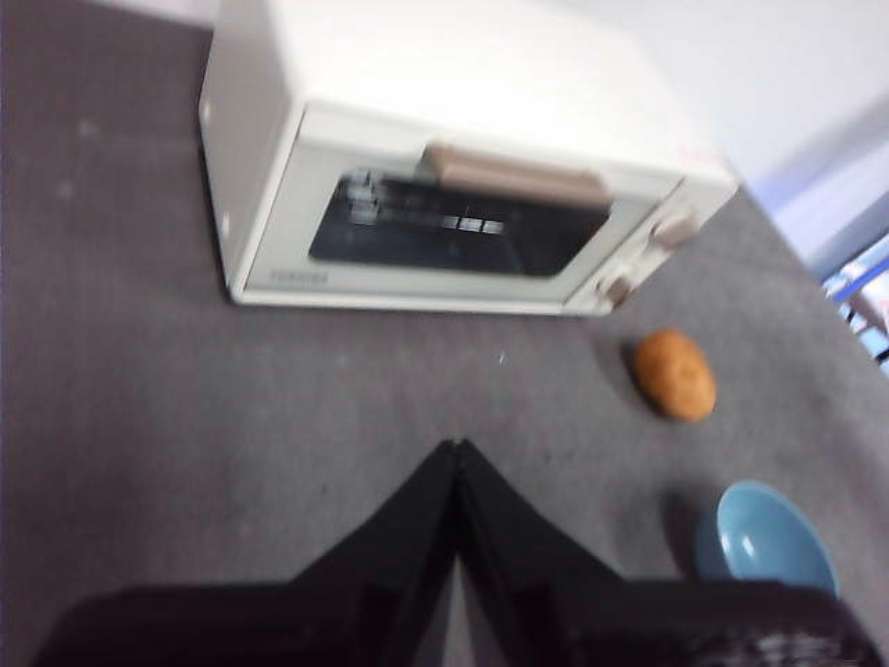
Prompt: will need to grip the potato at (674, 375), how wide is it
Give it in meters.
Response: 0.090 meters.

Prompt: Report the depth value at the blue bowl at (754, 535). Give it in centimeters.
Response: 54.4 centimeters.

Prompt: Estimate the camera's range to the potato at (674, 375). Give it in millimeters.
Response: 587 millimeters.

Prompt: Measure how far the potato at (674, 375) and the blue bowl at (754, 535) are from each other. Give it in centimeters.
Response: 15.1 centimeters.

